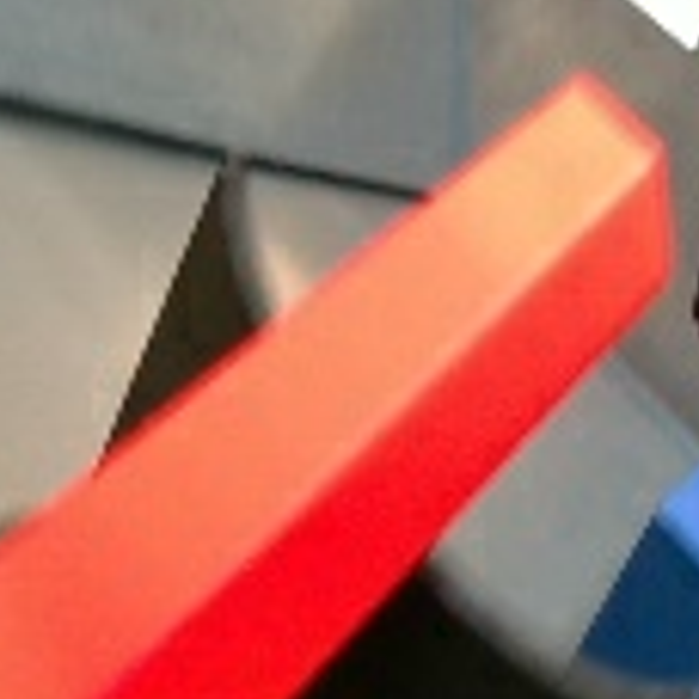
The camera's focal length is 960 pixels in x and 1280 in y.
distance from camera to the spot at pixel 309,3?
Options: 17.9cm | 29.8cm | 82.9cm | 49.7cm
49.7cm
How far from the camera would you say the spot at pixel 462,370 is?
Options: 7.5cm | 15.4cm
15.4cm
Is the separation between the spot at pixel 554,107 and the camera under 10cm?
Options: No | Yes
No
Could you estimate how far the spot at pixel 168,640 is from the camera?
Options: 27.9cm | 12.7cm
12.7cm
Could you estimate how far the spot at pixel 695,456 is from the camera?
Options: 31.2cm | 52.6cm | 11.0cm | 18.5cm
52.6cm
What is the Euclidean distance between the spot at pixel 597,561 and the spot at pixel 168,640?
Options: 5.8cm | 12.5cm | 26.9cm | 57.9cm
26.9cm
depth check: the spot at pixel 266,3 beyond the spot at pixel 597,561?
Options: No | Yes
Yes
